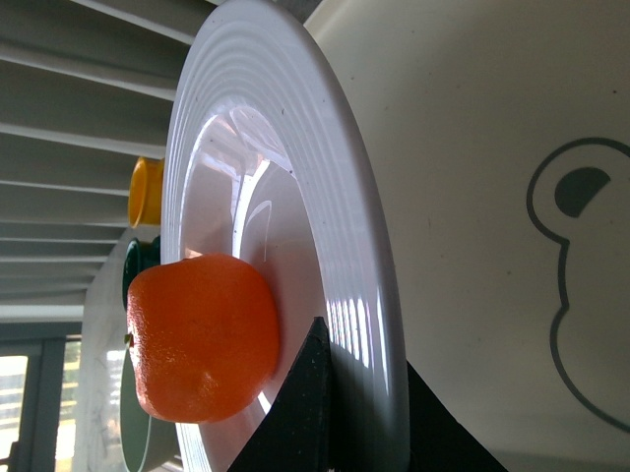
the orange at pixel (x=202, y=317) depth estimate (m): 0.15
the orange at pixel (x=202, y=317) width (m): 0.06
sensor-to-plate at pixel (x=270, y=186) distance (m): 0.17
